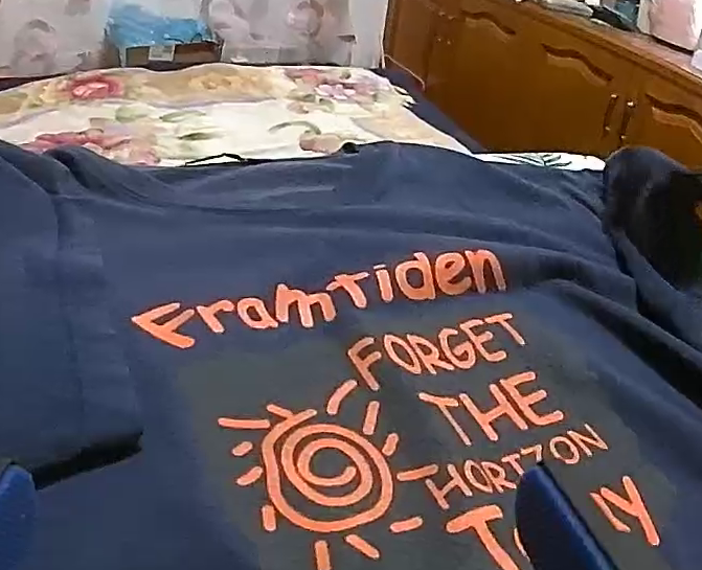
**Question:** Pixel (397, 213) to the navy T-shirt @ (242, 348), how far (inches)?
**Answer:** Approximately 5.9 in.

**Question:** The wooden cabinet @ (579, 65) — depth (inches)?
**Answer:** Approximately 61.8 in.

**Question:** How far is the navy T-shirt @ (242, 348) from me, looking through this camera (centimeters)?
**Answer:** Approximately 27.4 cm.

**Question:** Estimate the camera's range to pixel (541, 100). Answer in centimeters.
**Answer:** Approximately 171.5 cm.

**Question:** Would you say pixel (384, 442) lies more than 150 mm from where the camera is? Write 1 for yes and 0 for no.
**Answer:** 1

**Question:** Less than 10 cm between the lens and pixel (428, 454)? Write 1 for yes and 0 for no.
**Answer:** 0

